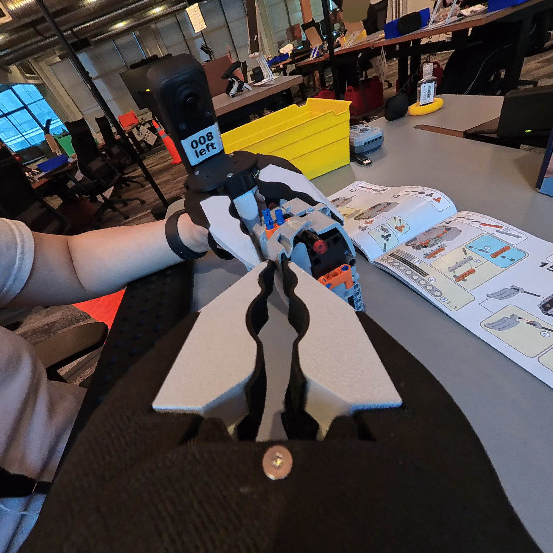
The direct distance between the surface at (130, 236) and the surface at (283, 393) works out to 30.0 cm.
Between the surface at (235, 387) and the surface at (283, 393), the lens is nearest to the surface at (235, 387).
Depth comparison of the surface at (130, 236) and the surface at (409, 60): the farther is the surface at (409, 60).
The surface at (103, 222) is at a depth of 333.4 cm.
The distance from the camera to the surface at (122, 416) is 6.2 cm.
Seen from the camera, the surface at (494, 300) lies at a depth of 20.2 cm.
